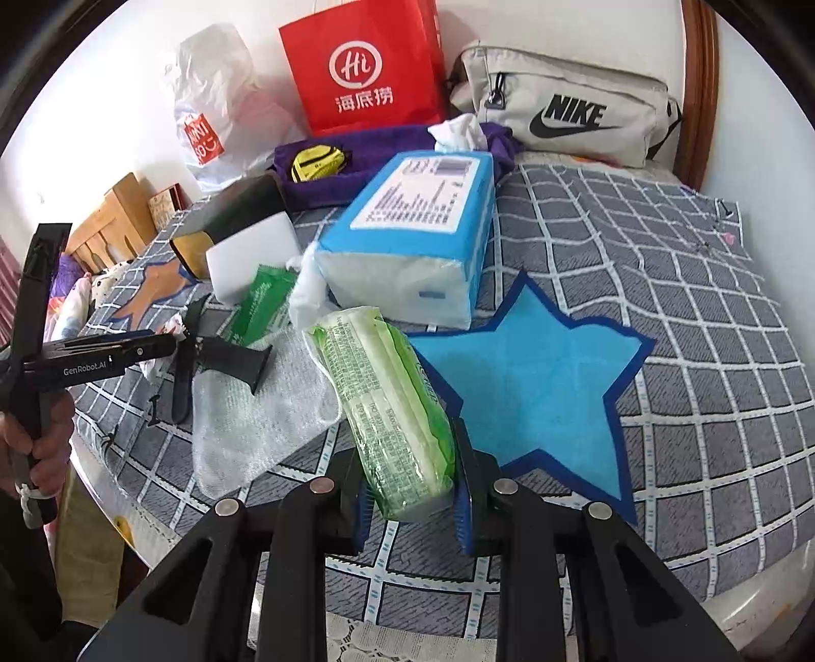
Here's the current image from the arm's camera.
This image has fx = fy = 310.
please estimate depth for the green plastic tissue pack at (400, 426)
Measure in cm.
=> 9 cm
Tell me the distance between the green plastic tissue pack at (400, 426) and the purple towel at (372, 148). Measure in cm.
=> 46 cm
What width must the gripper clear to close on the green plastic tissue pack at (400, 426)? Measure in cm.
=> 3 cm
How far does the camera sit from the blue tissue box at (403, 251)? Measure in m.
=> 0.16 m
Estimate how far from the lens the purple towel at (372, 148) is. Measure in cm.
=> 41 cm
